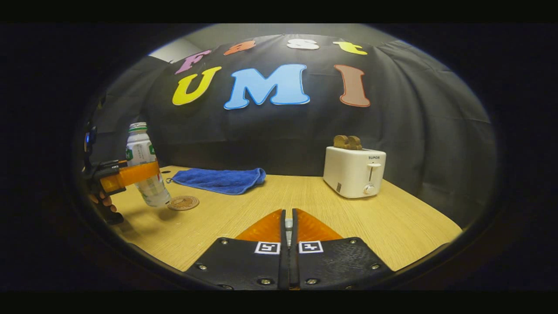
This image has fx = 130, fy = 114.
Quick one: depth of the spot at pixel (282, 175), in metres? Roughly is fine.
~0.59 metres
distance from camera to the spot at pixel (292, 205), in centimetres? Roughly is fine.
~32 centimetres
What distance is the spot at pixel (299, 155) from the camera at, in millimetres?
~544 millimetres
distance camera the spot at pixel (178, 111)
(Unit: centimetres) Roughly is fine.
~49 centimetres
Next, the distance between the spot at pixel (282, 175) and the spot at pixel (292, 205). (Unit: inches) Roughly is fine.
~11 inches
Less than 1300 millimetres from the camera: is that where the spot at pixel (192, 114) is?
yep
